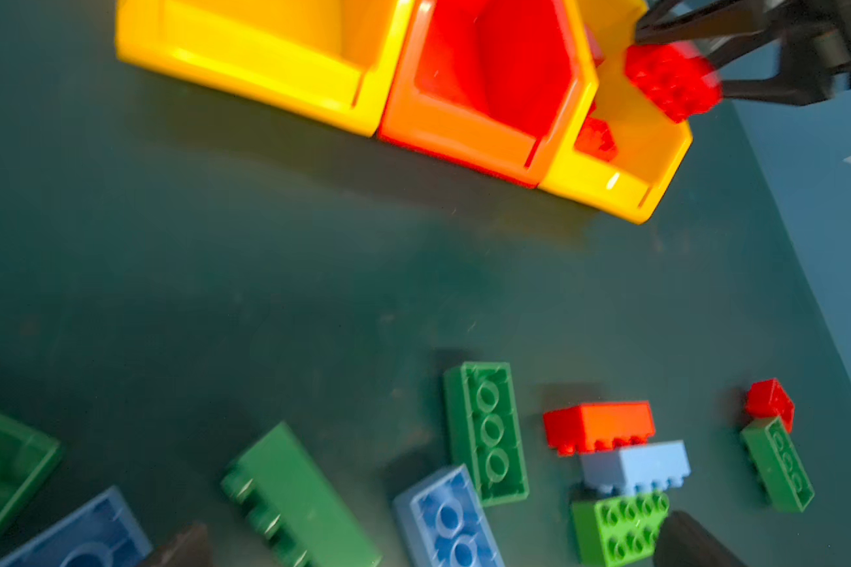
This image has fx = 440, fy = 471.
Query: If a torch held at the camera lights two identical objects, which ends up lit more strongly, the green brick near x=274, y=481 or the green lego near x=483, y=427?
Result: the green brick
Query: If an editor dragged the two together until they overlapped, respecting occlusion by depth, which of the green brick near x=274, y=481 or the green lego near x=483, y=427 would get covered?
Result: the green lego
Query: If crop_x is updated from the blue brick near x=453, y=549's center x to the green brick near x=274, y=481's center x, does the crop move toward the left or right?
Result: left
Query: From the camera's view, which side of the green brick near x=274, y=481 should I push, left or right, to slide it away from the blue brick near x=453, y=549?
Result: right
